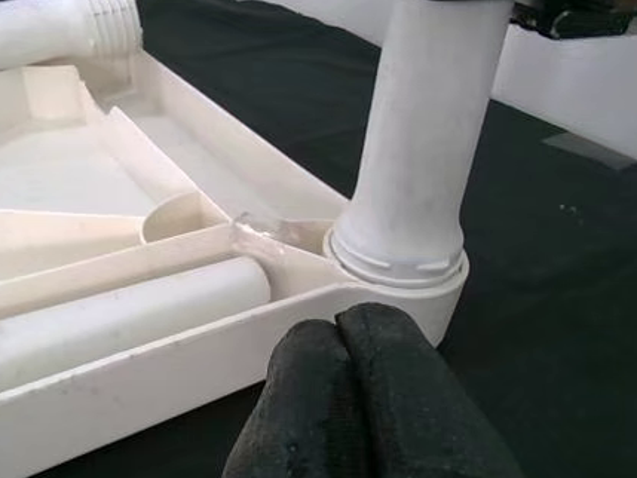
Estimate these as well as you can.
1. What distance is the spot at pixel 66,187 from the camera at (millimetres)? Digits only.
319
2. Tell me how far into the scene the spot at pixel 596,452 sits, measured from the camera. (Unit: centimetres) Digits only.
22.1
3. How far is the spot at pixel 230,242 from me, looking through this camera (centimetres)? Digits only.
23.8
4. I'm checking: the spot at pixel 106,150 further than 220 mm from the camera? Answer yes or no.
yes
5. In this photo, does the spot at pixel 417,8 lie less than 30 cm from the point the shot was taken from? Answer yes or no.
yes
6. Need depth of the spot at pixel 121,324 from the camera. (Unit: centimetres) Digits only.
19.8
